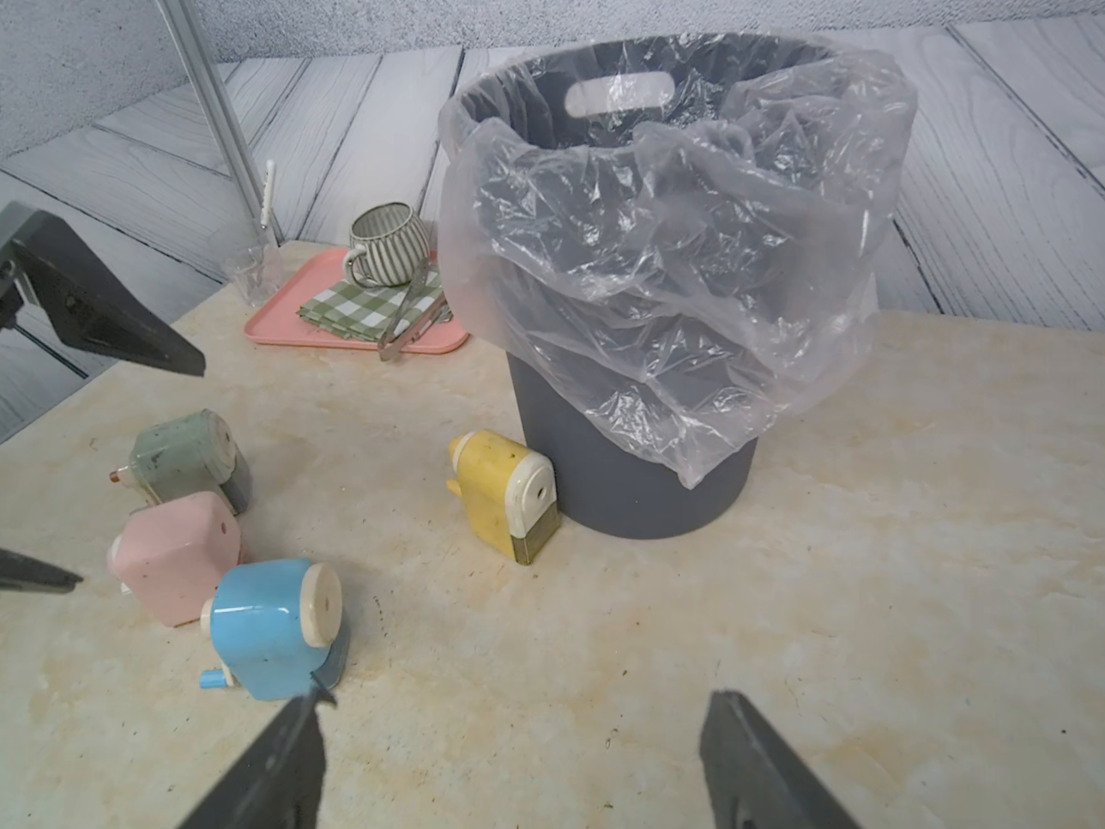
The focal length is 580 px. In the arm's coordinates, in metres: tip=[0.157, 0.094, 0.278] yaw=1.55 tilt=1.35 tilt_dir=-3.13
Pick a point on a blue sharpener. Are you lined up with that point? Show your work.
Blue sharpener: pixel (274, 632)
Where the gripper would land if lowered vertically: below the image
Error right in the image ≈ -0.179 m
Error up in the image ≈ 0.132 m
Image right, in the arm's axes = (cos(yaw), sin(yaw)) = (cos(1.55), sin(1.55)) = (0.021, 1.000)
Image up, in the arm's axes = (-sin(yaw), cos(yaw)) = (-1.000, 0.021)
Move = error right × image right + error up × image up = -0.179 × (0.021, 1.000) + 0.132 × (-1.000, 0.021) = (-0.136, -0.176) m
Target = tip + move = (0.157, 0.094) + (-0.136, -0.176) = (0.021, -0.082) m
Distance to move = √((-0.136)² + (-0.176)²) = 0.222 m
Lined up (within 0.02 m)? 0.222 ≥ 0.02, so no
